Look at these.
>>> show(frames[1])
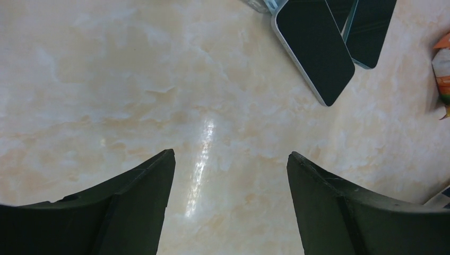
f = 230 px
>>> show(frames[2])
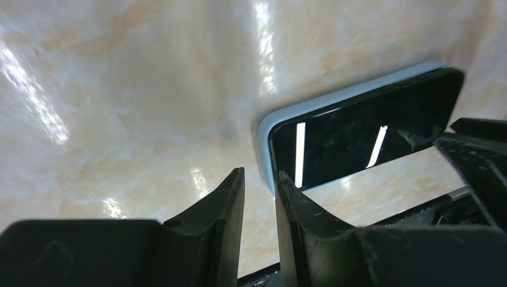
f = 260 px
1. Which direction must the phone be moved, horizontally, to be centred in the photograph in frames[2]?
Left
